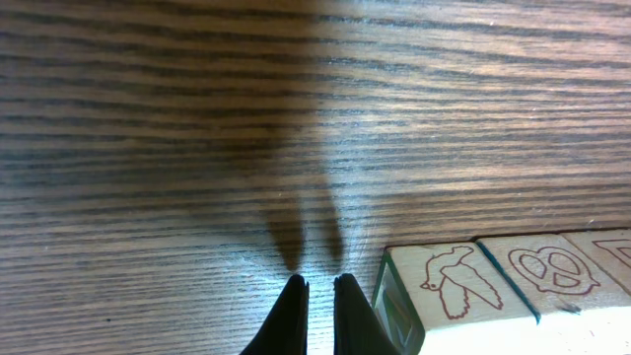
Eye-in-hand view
> Judging from the image, how far is the end block at x=455, y=284 from point x=74, y=78? In cm, please.
10.0cm
> Judging from the image, how far is point x=503, y=28 from point x=72, y=165? In cm, please.
10.0cm
> Judging from the image, how far is point x=543, y=241 from point x=521, y=164? In cm, please.
3.1cm
> Judging from the image, how far is point x=302, y=232 from point x=237, y=231? In cm, please.
1.8cm
> Ranking point x=543, y=241 and point x=72, y=165 by distance from the camera, which comes out farther?
Point x=543, y=241 is more distant.
> In this picture, how far from the camera is the end block at x=455, y=284? In cm, please.
About 8.5cm from the camera.
> What distance separates point x=237, y=231 from the camera? In cm, please.
The camera is 8.7cm from point x=237, y=231.
> closer to camera: point x=521, y=164 or point x=503, y=28?
Point x=503, y=28, I think.
